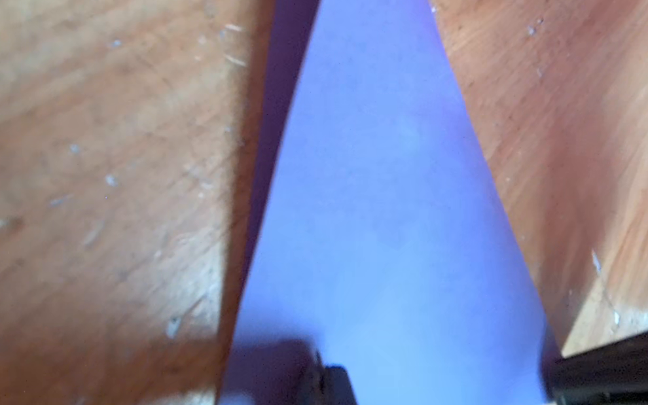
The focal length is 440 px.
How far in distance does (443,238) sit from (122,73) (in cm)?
8.7

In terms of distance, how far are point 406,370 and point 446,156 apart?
5.2 centimetres

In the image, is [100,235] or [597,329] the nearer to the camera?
[100,235]

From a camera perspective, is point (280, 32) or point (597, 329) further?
point (597, 329)

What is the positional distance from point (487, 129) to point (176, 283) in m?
0.098

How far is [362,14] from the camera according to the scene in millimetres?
98

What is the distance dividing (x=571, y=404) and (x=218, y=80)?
158mm

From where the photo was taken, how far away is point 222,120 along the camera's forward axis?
3.23 inches

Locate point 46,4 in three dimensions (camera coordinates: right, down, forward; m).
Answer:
(-0.042, -0.028, 0.063)

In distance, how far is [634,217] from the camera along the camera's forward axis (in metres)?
0.205

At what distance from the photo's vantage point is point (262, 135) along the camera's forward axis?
0.285ft

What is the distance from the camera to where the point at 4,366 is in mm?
66

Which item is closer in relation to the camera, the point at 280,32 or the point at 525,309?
the point at 280,32

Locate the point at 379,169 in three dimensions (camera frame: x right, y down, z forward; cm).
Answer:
(1.3, -0.8, 10.4)

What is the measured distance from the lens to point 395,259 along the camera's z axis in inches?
4.35

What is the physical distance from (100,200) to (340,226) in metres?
0.049

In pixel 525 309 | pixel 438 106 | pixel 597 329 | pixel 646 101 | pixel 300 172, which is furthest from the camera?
pixel 646 101

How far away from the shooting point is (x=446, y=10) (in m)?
0.117

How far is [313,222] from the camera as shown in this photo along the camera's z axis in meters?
0.095

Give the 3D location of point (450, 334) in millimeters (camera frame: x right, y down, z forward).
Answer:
(34, 32, 126)

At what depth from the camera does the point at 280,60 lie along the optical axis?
0.286 ft

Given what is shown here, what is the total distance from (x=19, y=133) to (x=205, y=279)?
0.038 metres

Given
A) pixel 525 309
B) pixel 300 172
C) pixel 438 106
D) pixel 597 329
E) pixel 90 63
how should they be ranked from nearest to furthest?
pixel 90 63 < pixel 300 172 < pixel 438 106 < pixel 525 309 < pixel 597 329
